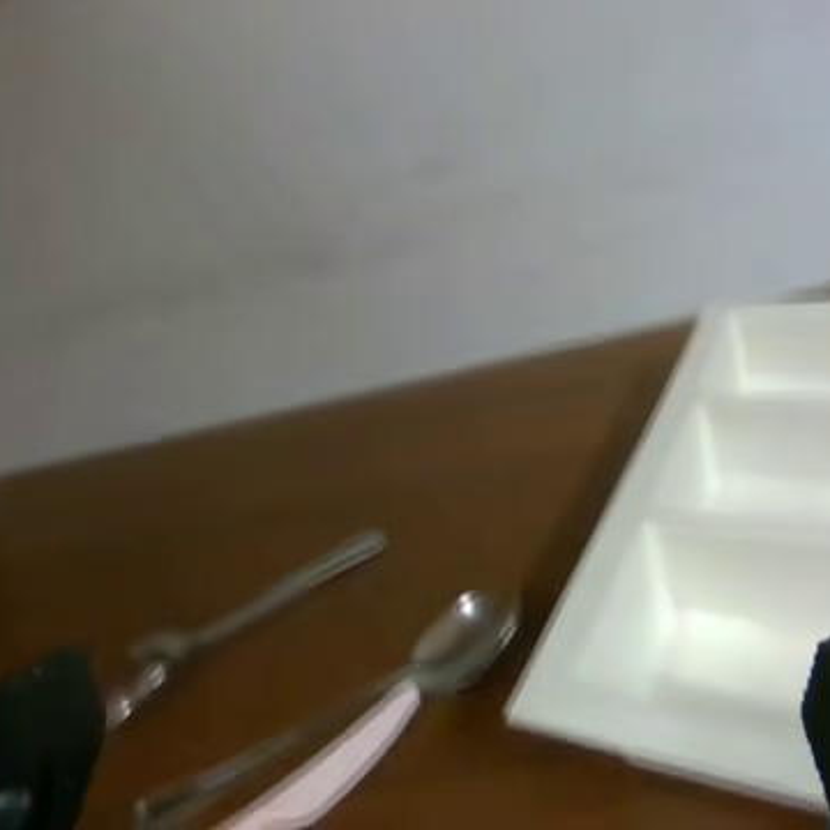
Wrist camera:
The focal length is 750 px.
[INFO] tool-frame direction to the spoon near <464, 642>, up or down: down
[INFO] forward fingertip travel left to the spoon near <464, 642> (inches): 8
